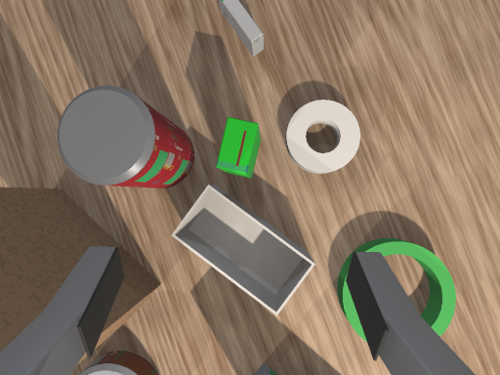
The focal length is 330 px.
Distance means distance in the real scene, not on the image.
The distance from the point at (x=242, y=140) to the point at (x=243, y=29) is 4.6 in.
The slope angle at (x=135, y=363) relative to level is 90 degrees.
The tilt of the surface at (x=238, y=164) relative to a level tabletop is 0 degrees.
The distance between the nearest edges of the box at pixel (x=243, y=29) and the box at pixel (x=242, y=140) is 3.1 in.
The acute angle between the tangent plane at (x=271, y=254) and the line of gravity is 90 degrees.
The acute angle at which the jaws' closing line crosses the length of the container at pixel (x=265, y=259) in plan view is 35 degrees.
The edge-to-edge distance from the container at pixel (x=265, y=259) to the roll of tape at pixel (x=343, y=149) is 2.5 in.
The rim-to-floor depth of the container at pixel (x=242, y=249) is 1.9 in.
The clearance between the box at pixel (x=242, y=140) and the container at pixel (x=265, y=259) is 0.7 in.
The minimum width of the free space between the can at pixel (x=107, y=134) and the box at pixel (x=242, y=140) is 1.4 in.
